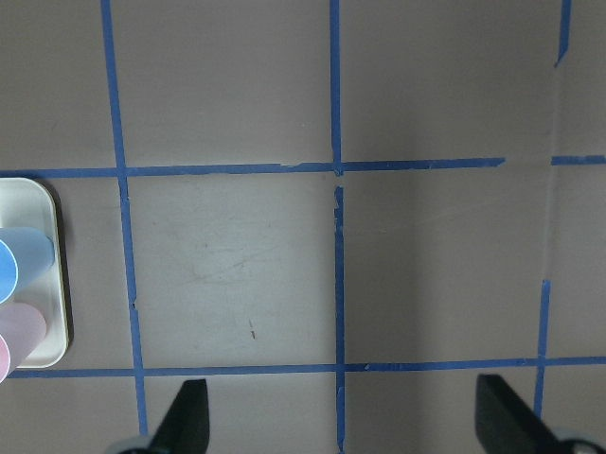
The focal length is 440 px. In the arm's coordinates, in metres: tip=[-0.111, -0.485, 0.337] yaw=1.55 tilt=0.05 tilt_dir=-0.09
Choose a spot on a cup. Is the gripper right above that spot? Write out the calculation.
Cup: pixel (26, 250)
Where the gripper would land: (317, 230)
Gap right in the picture ≈ -0.307 m
Gap up in the picture ≈ -0.010 m
Picture right, in the arm's axes = (cos(yaw), sin(yaw)) = (cos(1.55), sin(1.55)) = (0.021, 1.000)
Picture up, in the arm's axes = (-sin(yaw), cos(yaw)) = (-1.000, 0.021)
Move = gap right × picture right + gap up × picture up = -0.307 × (0.021, 1.000) + (-0.010) × (-1.000, 0.021) = (0.004, -0.307) m
Target = tip + move = (-0.111, -0.485) + (0.004, -0.307) = (-0.107, -0.792) m
Distance to move = √(0.004² + (-0.307)²) = 0.307 m
Lined up (within 0.02 m)? 0.307 ≥ 0.02, so no
